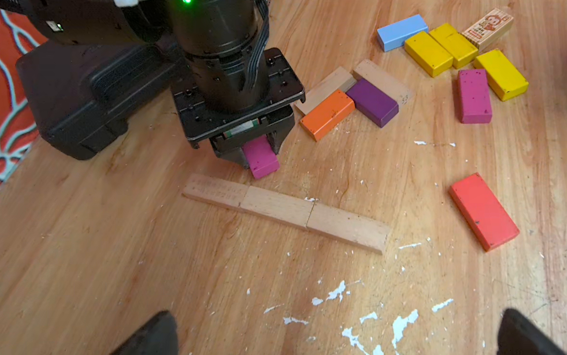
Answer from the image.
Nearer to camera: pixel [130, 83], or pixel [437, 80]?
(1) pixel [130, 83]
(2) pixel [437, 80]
(2)
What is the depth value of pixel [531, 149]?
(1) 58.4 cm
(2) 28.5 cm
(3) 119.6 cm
(2)
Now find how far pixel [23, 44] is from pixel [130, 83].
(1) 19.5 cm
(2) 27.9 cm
(1)
